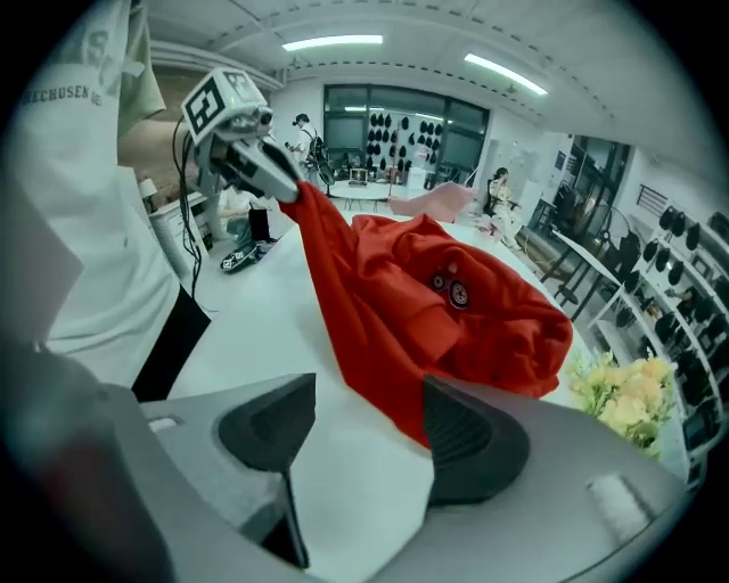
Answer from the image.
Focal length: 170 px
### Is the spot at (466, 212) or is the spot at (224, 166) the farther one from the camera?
The spot at (466, 212) is farther.

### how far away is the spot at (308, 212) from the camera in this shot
Around 193 mm.

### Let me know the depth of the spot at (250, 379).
The spot at (250, 379) sits about 142 mm away.

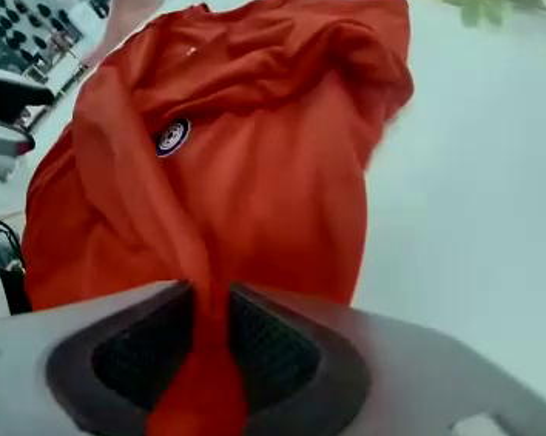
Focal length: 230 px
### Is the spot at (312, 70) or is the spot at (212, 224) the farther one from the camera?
The spot at (312, 70) is farther.

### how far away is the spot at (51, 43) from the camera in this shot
Around 1807 mm.

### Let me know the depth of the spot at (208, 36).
The spot at (208, 36) sits about 211 mm away.

